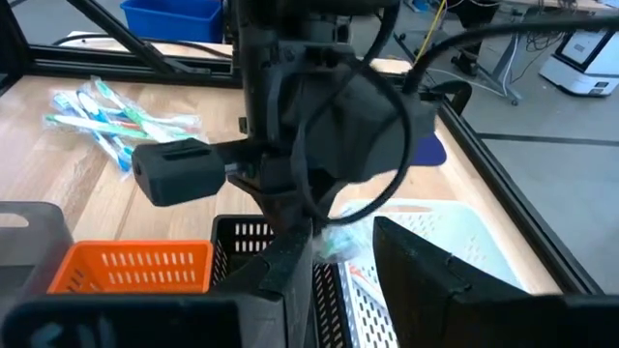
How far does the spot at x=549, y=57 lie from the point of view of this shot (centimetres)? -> Its depth is about 302.0 centimetres.
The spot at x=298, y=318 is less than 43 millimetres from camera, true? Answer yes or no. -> no
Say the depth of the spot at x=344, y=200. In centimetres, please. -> It's roughly 40.4 centimetres from the lens.
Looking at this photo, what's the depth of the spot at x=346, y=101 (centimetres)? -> Close to 13.9 centimetres.
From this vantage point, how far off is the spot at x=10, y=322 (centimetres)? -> I'd estimate 3.5 centimetres.
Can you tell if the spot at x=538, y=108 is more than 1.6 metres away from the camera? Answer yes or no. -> yes
